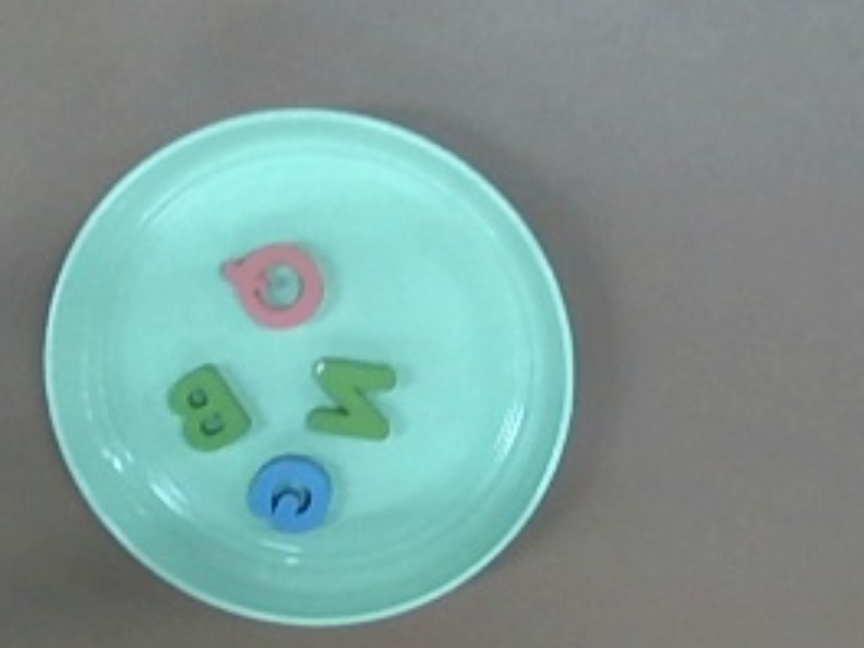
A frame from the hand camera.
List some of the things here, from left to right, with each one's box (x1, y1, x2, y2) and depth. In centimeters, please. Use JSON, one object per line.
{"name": "turquoise plate", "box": [46, 111, 573, 625], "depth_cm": 49.9}
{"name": "green letter", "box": [167, 363, 252, 452], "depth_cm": 50.1}
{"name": "red letter", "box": [223, 242, 324, 331], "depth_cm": 48.9}
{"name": "green letter", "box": [308, 357, 396, 442], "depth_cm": 49.5}

